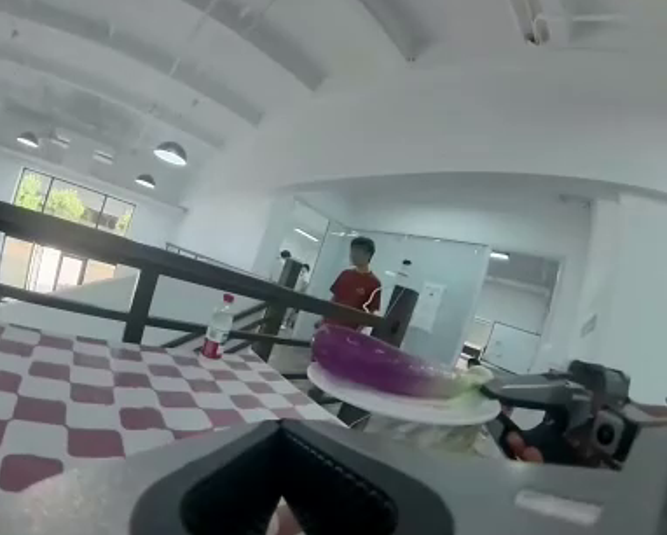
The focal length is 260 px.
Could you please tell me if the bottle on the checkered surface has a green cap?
No, it doesn't.
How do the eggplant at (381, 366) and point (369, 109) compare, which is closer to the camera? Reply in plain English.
Looks like the eggplant at (381, 366).
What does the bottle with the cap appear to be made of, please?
Clear plastic.
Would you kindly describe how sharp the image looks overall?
Somewhat soft and hazy.
